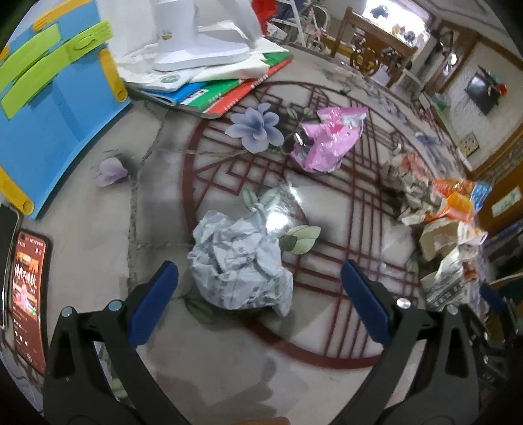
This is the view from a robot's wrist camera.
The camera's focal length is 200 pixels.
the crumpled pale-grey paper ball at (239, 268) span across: 0.06 meters
